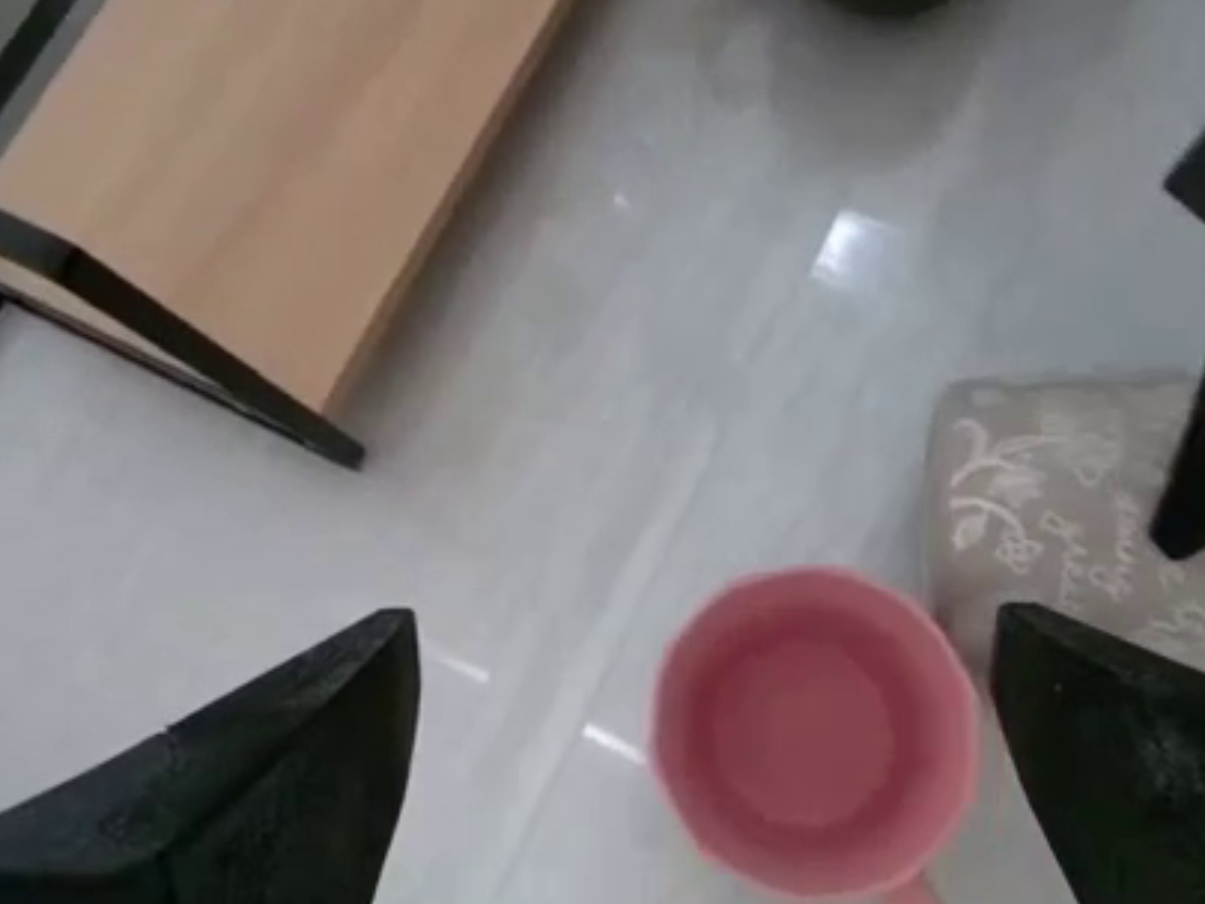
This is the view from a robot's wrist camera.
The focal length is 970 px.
Give me the width of the pink mug, please. In inches, please. A rough figure will do. Answer in JSON.
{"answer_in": 4}
